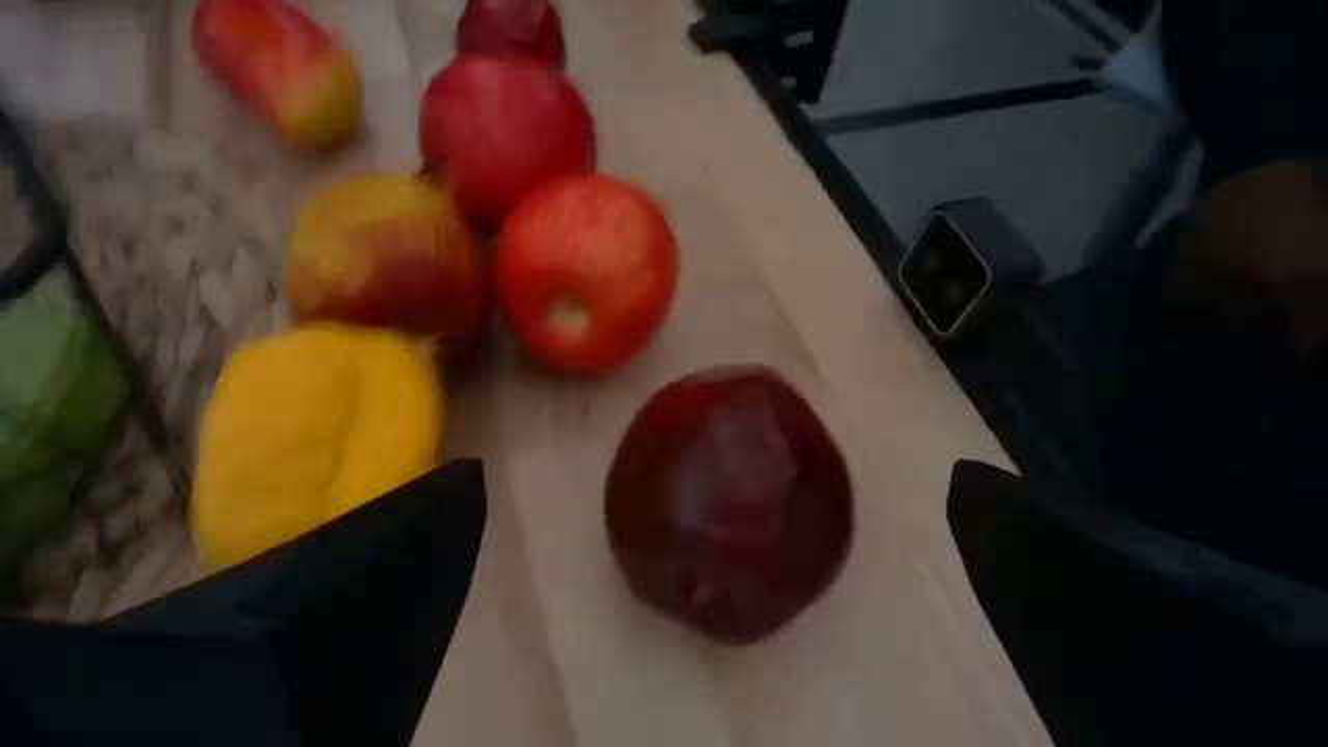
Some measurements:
Set the gripper width for the red apple seen at (727,490): how wide is it?
(A) 3.4 cm
(B) 7.4 cm
(C) 0.8 cm
(D) 1.6 cm
B

